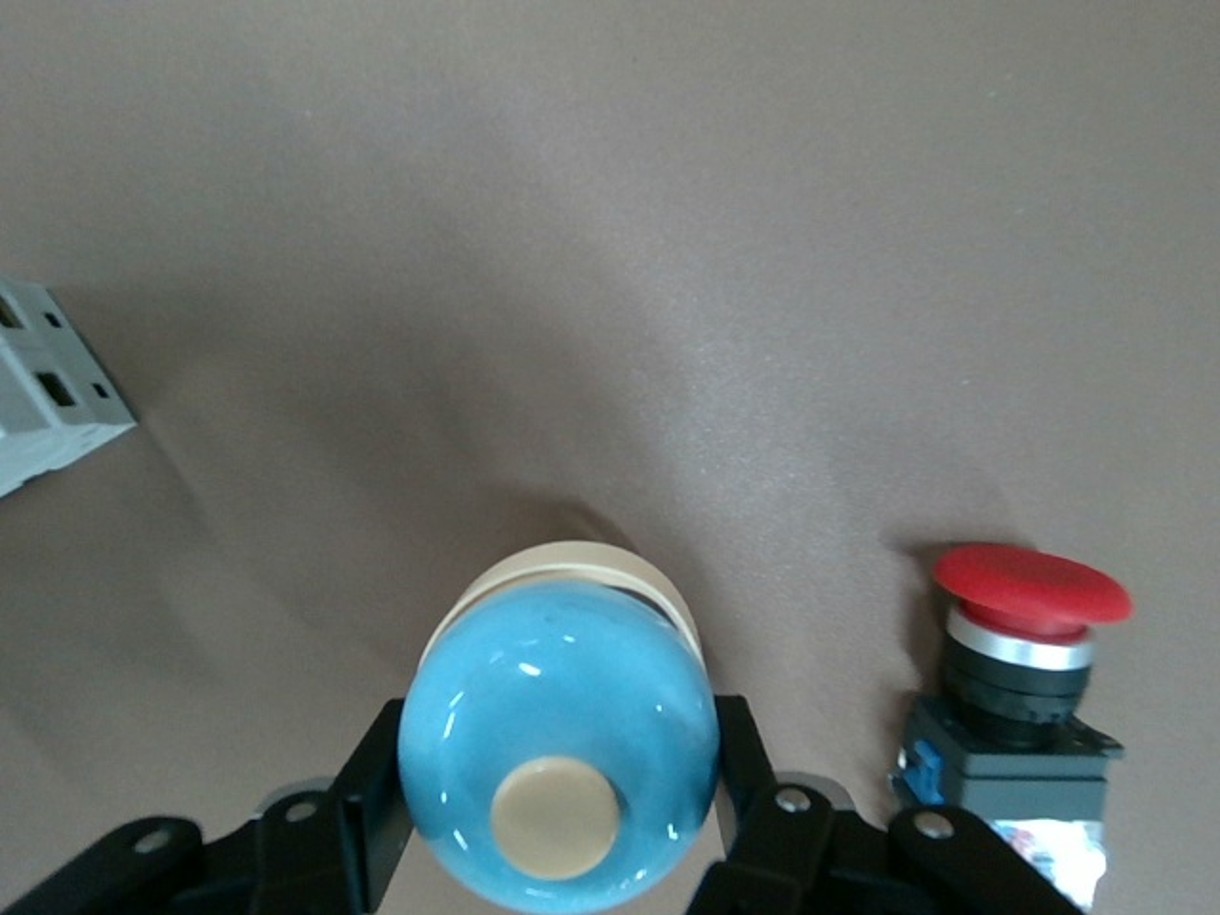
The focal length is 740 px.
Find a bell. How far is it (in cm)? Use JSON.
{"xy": [561, 763], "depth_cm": 11.4}
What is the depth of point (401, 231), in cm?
16.3
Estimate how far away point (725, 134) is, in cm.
16.4
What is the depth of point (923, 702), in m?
0.177
